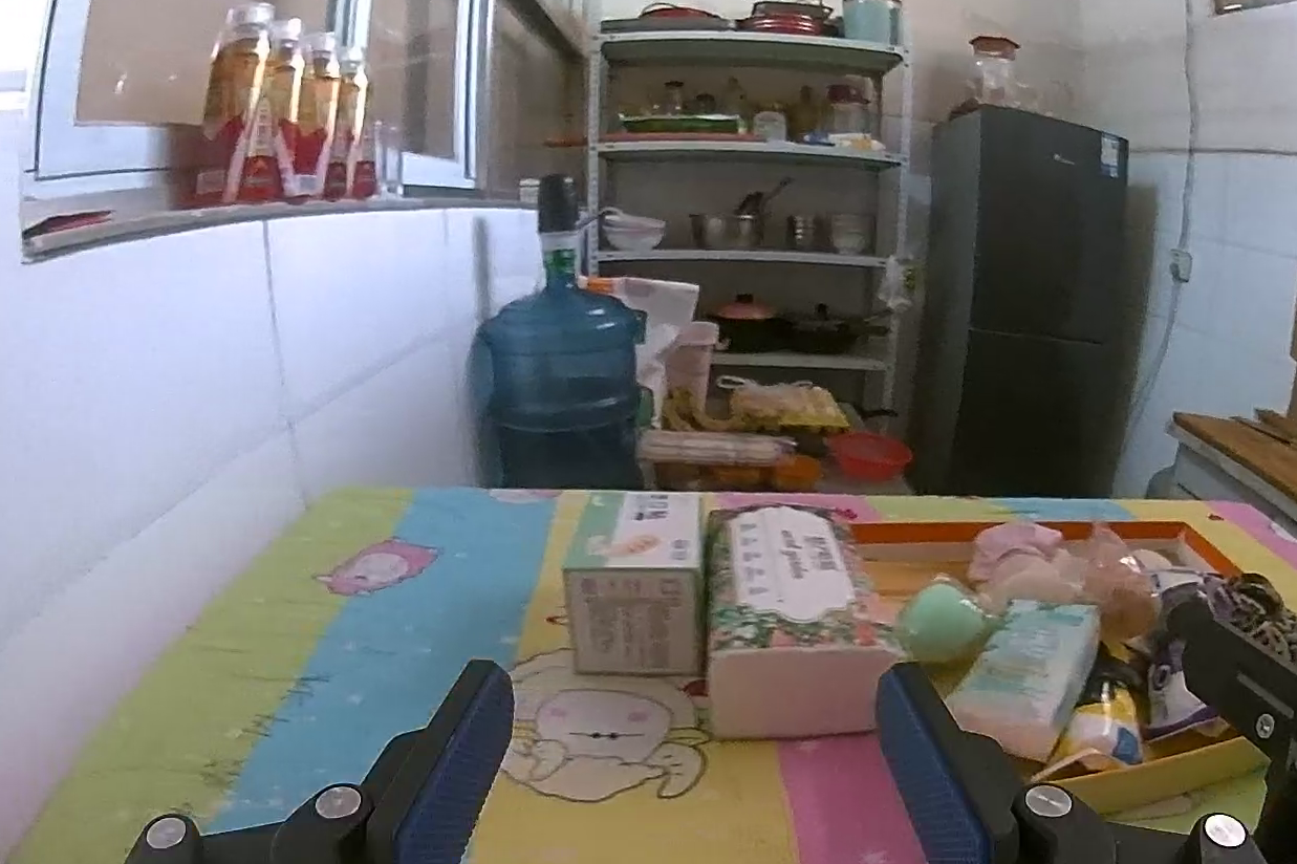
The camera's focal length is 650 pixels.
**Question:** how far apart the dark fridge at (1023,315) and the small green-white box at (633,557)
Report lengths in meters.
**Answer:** 1.893 meters

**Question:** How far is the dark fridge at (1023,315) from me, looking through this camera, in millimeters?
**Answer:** 1771 millimeters

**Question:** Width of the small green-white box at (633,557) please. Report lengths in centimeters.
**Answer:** 6.5 centimeters

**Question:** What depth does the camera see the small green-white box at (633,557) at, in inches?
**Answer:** 11.9 inches

